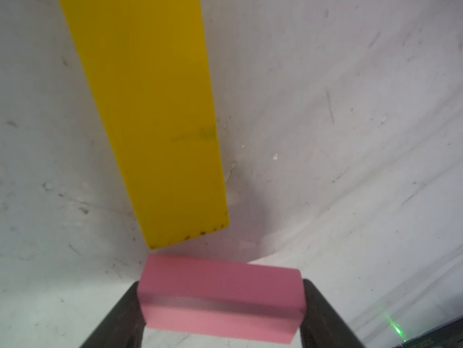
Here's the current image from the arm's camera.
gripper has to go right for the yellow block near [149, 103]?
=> no
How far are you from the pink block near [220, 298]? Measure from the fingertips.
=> Around 1.4 centimeters to the pink block near [220, 298].
